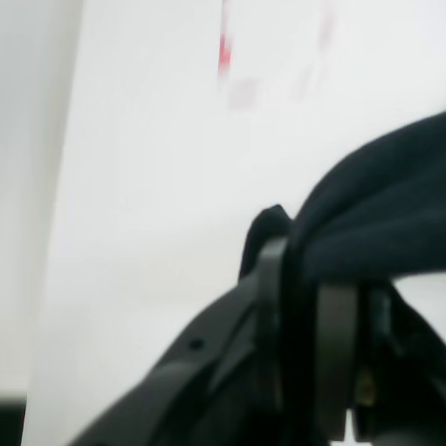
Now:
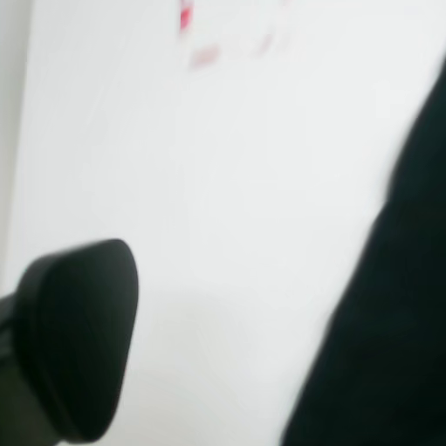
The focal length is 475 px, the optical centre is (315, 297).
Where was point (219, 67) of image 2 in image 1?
[254, 96]
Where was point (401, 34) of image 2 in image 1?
[431, 68]
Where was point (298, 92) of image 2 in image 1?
[330, 120]
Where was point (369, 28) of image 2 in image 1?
[400, 62]
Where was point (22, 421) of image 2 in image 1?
on the gripper
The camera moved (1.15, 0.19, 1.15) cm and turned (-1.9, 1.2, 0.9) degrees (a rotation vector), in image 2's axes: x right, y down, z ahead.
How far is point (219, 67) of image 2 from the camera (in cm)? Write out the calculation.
Match in image 1: (254, 96)
Lens distortion: small
Corrected for the turn = (254, 96) rotated by (1.9, -1.2, -0.9) degrees = (240, 78)
Parallax in x = 240 - 219 = 21 px
Pixels from centre = 240 - 315 = -75 px
Depth = (focal length · move right - pixels from centre · move ahead) / parallax = (475 · 1.15 - (-75) · 1.15) / 21 = (546.25 - (-86.25)) / 21 = 632.5 / 21 = 30.1 cm
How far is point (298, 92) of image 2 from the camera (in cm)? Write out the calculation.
Match in image 1: (330, 120)
Lens distortion: small
Corrected for the turn = (330, 120) rotated by (1.9, -1.2, -0.9) degrees = (317, 102)
Parallax in x = 317 - 298 = 19 px
Pixels from centre = 317 - 315 = 2 px
Depth = (focal length · move right - pixels from centre · move ahead) / parallax = (475 · 1.15 - 2 · 1.15) / 19 = (546.25 - 2.3) / 19 = 543.95 / 19 = 28.6 cm
